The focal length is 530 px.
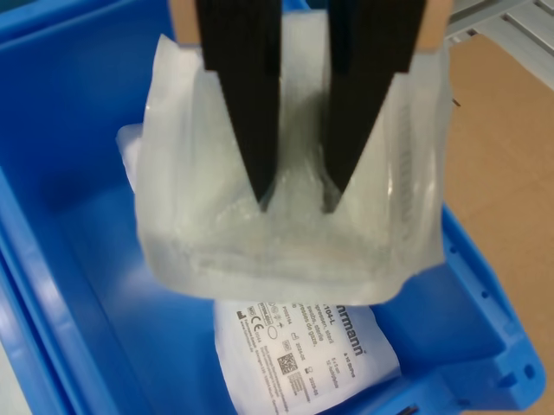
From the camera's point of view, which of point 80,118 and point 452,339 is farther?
point 80,118

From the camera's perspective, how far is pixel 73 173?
12.30 inches

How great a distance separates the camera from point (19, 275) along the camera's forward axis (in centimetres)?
18.2

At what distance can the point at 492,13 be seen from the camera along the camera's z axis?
48.1cm

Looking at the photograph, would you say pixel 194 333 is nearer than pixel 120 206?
Yes

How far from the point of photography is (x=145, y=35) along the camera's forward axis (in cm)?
26.0

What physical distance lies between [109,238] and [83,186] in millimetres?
36

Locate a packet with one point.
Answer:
(286, 251)

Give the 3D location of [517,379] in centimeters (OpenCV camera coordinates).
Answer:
(8.7, 6.4, 19.7)

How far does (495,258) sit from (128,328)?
0.752 feet

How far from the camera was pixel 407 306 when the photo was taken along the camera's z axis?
25.6 centimetres

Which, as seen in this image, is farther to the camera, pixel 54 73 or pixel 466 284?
pixel 54 73

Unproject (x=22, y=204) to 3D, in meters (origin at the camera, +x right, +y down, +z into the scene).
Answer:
(-0.097, -0.001, 0.203)

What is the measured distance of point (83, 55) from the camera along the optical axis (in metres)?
0.252

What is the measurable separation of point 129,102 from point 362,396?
196 millimetres

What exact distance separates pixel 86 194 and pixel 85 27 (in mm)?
113

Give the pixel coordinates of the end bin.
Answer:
(69, 285)

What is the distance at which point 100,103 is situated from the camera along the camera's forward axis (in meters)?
0.281

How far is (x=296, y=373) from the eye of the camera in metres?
0.264
